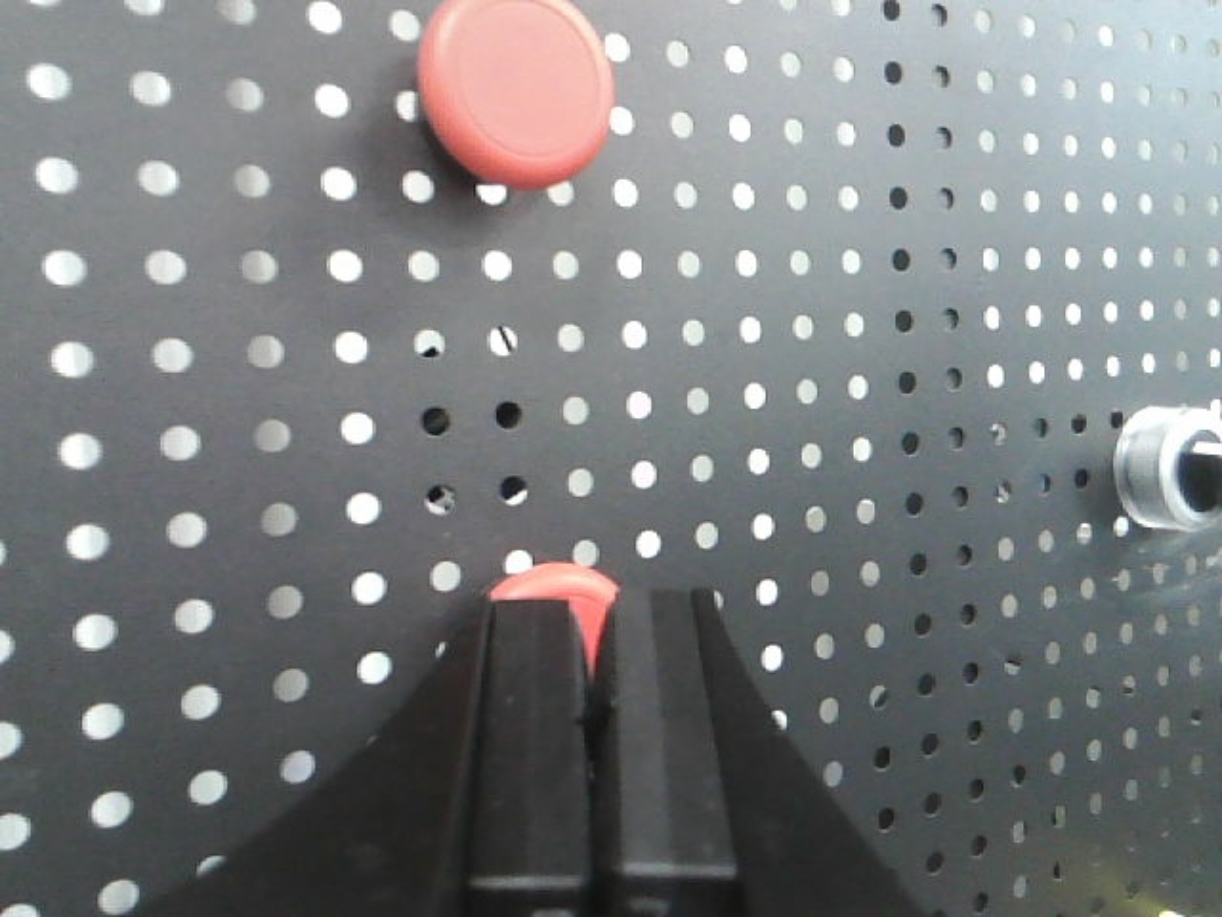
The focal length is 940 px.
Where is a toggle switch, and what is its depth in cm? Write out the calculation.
Position in the image: (1171, 465)
Endpoints: (1167, 407), (1167, 528)
Span in pixels = 528 - 407 = 121 px
Physical span ≈ 3.4 cm
Distance = focal length * physical span / span in pixels = 940 * 3.4 / 121 = 26.4 cm
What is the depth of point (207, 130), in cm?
17.0
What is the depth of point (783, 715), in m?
0.225
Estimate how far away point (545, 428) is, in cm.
19.7
